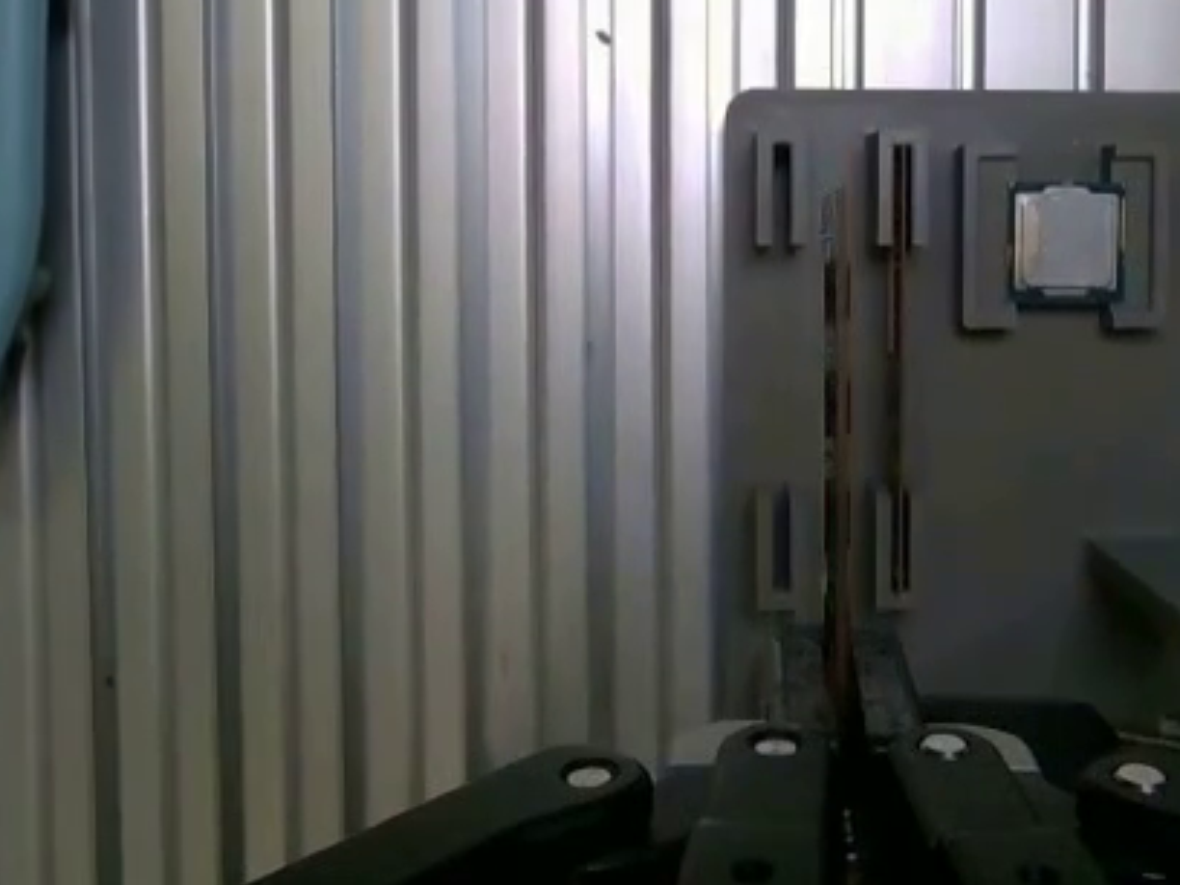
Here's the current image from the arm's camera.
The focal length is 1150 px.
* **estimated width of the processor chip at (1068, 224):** 3 cm.
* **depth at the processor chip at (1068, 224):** 35 cm.
